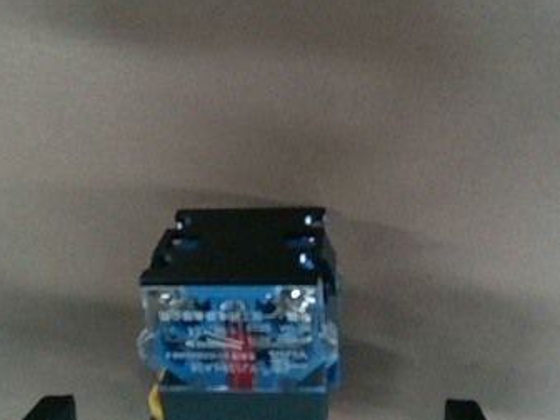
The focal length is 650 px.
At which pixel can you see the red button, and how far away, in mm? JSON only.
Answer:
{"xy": [255, 364], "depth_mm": 122}

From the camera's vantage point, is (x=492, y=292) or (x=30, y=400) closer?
(x=492, y=292)

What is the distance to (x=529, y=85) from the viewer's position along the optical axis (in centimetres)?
11.9

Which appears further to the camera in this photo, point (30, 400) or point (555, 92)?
point (30, 400)

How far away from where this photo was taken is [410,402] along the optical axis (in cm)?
16.1

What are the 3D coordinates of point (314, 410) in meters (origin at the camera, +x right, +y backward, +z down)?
(0.007, -0.126, 0.039)

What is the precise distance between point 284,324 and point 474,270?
48 mm

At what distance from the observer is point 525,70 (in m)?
0.118

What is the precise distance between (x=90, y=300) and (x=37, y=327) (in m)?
0.017

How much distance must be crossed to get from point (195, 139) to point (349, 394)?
7.6cm

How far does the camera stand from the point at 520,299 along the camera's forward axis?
0.470 feet

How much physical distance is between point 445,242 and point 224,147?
5.1 cm

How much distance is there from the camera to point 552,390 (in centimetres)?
15.6

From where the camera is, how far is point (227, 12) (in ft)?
0.386

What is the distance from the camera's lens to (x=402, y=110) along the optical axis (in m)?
0.124

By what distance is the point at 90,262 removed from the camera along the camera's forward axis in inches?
5.84

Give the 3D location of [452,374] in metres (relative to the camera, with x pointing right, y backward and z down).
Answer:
(0.042, -0.156, 0.040)

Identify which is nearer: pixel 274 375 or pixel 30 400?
pixel 274 375
